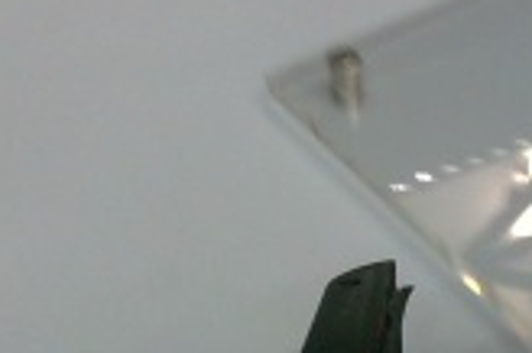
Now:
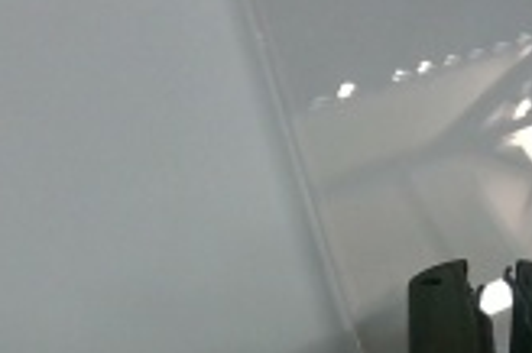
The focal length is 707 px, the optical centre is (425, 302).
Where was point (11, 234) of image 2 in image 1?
out of view
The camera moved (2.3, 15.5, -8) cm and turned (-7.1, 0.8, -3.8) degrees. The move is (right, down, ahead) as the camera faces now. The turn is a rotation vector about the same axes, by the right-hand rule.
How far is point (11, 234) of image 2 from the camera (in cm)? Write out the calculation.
Match in image 1: out of view, so can't triangulate
Depth by eye ≈ 16.6 cm
